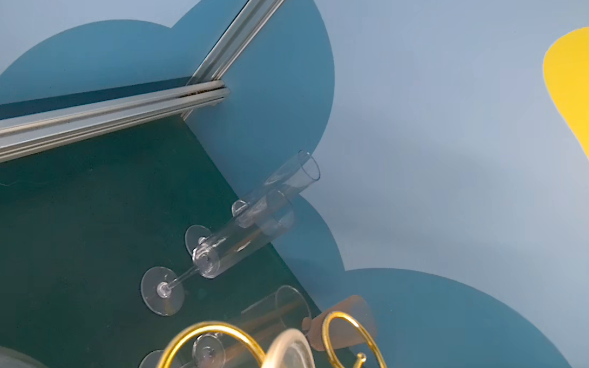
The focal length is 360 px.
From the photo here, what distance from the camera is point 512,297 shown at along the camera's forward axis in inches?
26.18

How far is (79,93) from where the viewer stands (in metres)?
0.475

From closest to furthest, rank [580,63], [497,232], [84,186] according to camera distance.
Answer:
[84,186] < [580,63] < [497,232]

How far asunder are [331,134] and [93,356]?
491 millimetres

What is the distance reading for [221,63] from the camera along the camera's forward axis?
0.697m

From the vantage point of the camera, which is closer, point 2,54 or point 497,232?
point 2,54

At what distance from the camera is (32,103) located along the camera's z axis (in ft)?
1.358

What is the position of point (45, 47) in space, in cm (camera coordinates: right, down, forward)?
(-25.1, -12.7, 34.7)

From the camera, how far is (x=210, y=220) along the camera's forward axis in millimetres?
636

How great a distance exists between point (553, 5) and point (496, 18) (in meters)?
0.060

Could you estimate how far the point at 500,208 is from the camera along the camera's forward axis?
62.3 cm

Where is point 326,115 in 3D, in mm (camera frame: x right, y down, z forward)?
(51, -109, 663)

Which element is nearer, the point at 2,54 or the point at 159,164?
the point at 2,54

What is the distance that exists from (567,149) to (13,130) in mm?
713

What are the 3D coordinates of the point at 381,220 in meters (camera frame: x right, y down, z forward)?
(0.155, 0.069, 0.694)

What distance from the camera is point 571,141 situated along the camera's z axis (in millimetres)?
565

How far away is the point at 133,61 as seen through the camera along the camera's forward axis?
1.683 ft

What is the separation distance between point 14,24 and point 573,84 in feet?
2.150

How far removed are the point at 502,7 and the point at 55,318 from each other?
67.1 cm

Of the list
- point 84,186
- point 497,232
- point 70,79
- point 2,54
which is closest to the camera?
point 2,54

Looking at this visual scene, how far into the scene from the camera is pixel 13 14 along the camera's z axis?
0.952 ft

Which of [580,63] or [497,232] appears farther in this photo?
[497,232]

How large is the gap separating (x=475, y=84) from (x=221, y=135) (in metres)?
0.449
